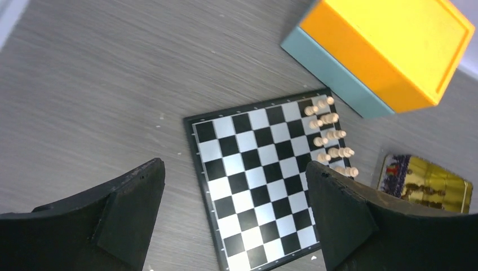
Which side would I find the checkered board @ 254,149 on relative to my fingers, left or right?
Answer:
right
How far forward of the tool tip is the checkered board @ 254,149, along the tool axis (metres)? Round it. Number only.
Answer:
0.17
